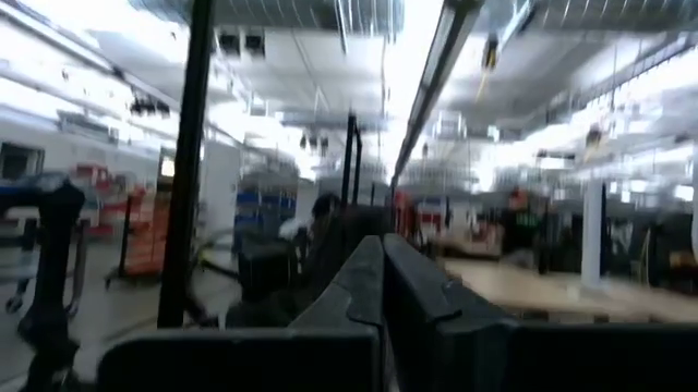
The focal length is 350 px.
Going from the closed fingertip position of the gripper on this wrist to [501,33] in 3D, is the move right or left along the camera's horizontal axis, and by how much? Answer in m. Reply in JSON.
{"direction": "right", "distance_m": 1.258}

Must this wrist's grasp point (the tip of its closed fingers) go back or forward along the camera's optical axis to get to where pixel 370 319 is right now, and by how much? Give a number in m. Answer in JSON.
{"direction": "back", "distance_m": 0.050}

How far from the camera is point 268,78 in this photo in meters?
3.973

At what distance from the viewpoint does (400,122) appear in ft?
15.055

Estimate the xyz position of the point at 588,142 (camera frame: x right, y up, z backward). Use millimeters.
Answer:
(3070, 659, -4454)

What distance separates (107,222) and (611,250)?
5.301 metres

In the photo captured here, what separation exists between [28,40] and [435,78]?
4.005 meters

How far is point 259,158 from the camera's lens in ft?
15.416

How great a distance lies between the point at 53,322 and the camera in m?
0.636

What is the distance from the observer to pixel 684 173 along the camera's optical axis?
11.770 feet

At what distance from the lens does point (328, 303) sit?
0.065 m

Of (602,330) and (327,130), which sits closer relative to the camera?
(602,330)

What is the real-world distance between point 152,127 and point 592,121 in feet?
17.762

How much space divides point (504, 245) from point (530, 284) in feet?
4.200

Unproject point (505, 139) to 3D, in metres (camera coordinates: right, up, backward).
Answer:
(2.101, 0.717, -4.671)

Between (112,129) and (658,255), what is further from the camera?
(112,129)

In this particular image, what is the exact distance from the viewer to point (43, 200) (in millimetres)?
691

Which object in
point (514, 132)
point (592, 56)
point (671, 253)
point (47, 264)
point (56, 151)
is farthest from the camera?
point (514, 132)

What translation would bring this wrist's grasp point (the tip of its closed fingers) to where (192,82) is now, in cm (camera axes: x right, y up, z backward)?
(-28.0, 21.3, -50.3)

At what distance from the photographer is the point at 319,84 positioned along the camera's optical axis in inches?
155.88

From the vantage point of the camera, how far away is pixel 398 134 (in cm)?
460.2

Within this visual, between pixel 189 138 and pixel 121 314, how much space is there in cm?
322.7

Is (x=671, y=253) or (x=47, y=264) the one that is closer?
(x=47, y=264)

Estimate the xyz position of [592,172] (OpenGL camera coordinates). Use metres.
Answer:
(3.066, 0.265, -4.370)

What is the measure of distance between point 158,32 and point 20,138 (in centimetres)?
185.6

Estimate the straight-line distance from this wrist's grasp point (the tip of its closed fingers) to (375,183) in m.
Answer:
4.504

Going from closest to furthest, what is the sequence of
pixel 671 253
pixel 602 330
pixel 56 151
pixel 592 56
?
pixel 602 330 < pixel 671 253 < pixel 592 56 < pixel 56 151
